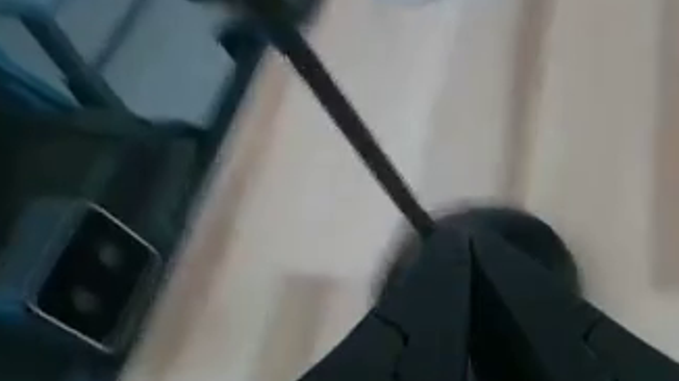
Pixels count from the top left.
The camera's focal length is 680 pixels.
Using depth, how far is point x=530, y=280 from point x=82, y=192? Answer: approximately 0.211 meters
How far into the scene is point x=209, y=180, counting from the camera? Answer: approximately 0.308 meters
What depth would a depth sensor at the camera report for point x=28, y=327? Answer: approximately 0.244 meters
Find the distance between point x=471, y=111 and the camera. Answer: approximately 0.263 meters
